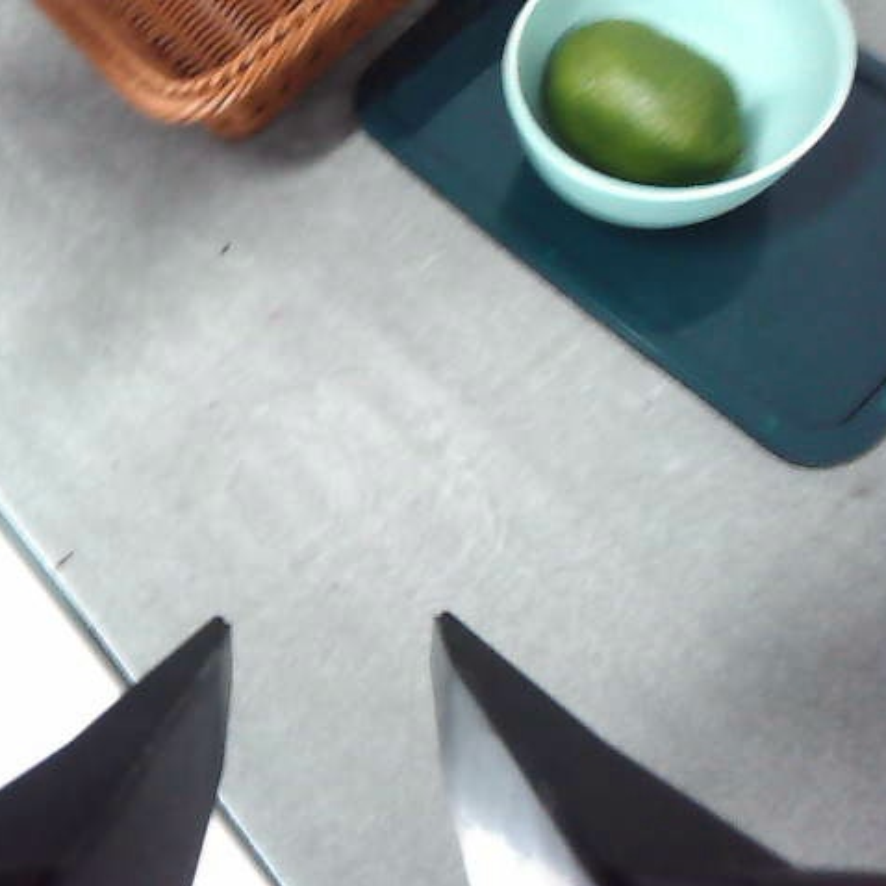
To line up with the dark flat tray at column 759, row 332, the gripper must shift right.
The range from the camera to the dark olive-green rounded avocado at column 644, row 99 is 31.6 centimetres.
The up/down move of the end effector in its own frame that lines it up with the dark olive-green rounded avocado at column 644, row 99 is 7.8 centimetres up.
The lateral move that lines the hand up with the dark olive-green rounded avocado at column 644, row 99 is 11.8 centimetres right.
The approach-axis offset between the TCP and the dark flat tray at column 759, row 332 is 21.7 centimetres.
